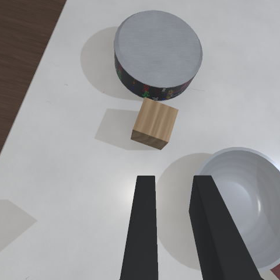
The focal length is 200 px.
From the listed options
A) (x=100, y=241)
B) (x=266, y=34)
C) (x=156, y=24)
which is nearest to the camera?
(x=100, y=241)

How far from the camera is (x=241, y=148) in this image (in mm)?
171

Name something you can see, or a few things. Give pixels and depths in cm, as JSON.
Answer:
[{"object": "can", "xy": [156, 54], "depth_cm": 17.7}, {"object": "cube", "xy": [154, 123], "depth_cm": 16.3}, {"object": "bowl", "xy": [256, 202], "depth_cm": 18.3}]

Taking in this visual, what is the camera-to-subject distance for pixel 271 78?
228mm

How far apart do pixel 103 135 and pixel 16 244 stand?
109mm

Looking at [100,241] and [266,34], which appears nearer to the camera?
[100,241]

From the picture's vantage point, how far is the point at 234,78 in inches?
8.73

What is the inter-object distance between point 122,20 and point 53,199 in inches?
7.93

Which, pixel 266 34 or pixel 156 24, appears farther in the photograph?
pixel 266 34

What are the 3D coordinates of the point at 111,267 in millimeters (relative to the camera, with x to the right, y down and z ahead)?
(-23, 103, 161)

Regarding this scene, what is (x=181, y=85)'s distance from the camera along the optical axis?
0.584ft

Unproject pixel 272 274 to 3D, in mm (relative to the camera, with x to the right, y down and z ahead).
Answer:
(120, 122, 171)

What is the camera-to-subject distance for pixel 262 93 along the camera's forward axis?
221 millimetres

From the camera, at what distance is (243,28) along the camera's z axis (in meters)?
0.24

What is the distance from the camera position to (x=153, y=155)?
0.19 meters

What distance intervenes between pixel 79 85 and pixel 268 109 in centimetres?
20.9

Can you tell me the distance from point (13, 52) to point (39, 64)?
90.5cm

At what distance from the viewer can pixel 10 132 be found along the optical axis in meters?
0.18
